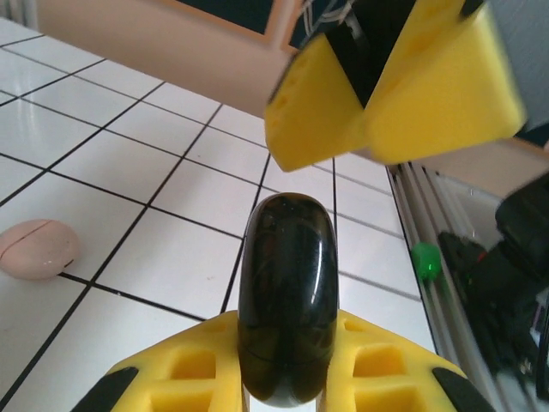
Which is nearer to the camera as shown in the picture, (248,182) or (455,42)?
(455,42)

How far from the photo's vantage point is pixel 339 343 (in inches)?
2.75

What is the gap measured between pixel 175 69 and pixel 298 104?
0.54 meters

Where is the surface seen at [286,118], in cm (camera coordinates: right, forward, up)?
(0.5, 13.9, 3.7)

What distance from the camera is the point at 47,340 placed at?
8.36 inches

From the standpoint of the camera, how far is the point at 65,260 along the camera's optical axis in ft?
0.80

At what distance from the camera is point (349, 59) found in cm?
15.4

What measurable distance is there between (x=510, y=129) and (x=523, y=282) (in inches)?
13.13

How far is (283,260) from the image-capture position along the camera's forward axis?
64 mm

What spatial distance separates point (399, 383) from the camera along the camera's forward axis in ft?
0.19

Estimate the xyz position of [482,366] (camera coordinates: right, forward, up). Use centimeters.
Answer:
(19.6, 31.4, -14.8)

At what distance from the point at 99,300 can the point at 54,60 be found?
41.8cm

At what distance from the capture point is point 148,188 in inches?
13.76

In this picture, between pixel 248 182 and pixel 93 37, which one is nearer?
pixel 248 182

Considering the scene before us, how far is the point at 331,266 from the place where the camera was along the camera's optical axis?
0.220 ft

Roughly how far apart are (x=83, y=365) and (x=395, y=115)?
0.23 m

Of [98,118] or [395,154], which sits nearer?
[395,154]

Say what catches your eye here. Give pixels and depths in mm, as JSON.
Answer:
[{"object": "case", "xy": [287, 292], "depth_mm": 61}]
